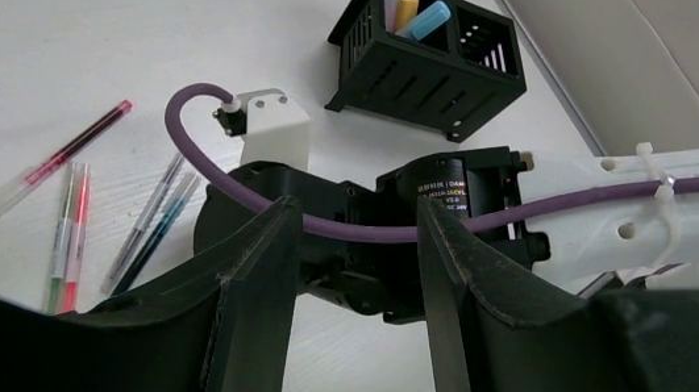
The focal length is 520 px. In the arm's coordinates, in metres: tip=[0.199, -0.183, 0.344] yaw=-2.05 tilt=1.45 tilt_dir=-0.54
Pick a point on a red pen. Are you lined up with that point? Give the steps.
Red pen: at (80, 169)
Spot straight below the gripper: (184, 368)
Offset right in the picture ≈ -0.114 m
Offset up in the picture ≈ 0.152 m
Picture right, in the arm's axes = (cos(yaw), sin(yaw)) = (cos(-2.05), sin(-2.05)) = (-0.461, -0.887)
Picture up, in the arm's axes = (-sin(yaw), cos(yaw)) = (0.887, -0.461)
Move = offset right × picture right + offset up × picture up = -0.114 × (-0.461, -0.887) + 0.152 × (0.887, -0.461) = (0.187, 0.031) m
Target = tip + move = (0.199, -0.183) + (0.187, 0.031) = (0.386, -0.152) m
Distance to move = √(0.187² + 0.031²) = 0.190 m
Lined up (within 0.02 m)? 0.190 ≥ 0.02, so no
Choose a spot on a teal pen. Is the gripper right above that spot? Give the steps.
Teal pen: at (63, 228)
Spot straight below the gripper: (184, 368)
Offset right in the picture ≈ -0.112 m
Offset up in the picture ≈ 0.095 m
Picture right, in the arm's axes = (cos(yaw), sin(yaw)) = (cos(-2.05), sin(-2.05)) = (-0.461, -0.887)
Picture up, in the arm's axes = (-sin(yaw), cos(yaw)) = (0.887, -0.461)
Move = offset right × picture right + offset up × picture up = -0.112 × (-0.461, -0.887) + 0.095 × (0.887, -0.461) = (0.136, 0.056) m
Target = tip + move = (0.199, -0.183) + (0.136, 0.056) = (0.335, -0.127) m
Distance to move = √(0.136² + 0.056²) = 0.147 m
Lined up (within 0.02 m)? 0.147 ≥ 0.02, so no
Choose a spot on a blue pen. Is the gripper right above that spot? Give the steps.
Blue pen: at (181, 197)
Spot straight below the gripper: (184, 368)
Offset right in the picture ≈ -0.029 m
Offset up in the picture ≈ 0.143 m
Picture right, in the arm's axes = (cos(yaw), sin(yaw)) = (cos(-2.05), sin(-2.05)) = (-0.461, -0.887)
Picture up, in the arm's axes = (-sin(yaw), cos(yaw)) = (0.887, -0.461)
Move = offset right × picture right + offset up × picture up = -0.029 × (-0.461, -0.887) + 0.143 × (0.887, -0.461) = (0.140, -0.040) m
Target = tip + move = (0.199, -0.183) + (0.140, -0.040) = (0.339, -0.223) m
Distance to move = √(0.140² + (-0.040)²) = 0.146 m
Lined up (within 0.02 m)? 0.146 ≥ 0.02, so no
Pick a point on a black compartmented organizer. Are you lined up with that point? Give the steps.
Black compartmented organizer: at (446, 82)
Spot straight below the gripper: (184, 368)
Offset right in the picture ≈ 0.203 m
Offset up in the picture ≈ 0.284 m
Picture right, in the arm's axes = (cos(yaw), sin(yaw)) = (cos(-2.05), sin(-2.05)) = (-0.461, -0.887)
Picture up, in the arm's axes = (-sin(yaw), cos(yaw)) = (0.887, -0.461)
Move = offset right × picture right + offset up × picture up = 0.203 × (-0.461, -0.887) + 0.284 × (0.887, -0.461) = (0.158, -0.311) m
Target = tip + move = (0.199, -0.183) + (0.158, -0.311) = (0.357, -0.494) m
Distance to move = √(0.158² + (-0.311)²) = 0.349 m
Lined up (within 0.02 m)? 0.349 ≥ 0.02, so no
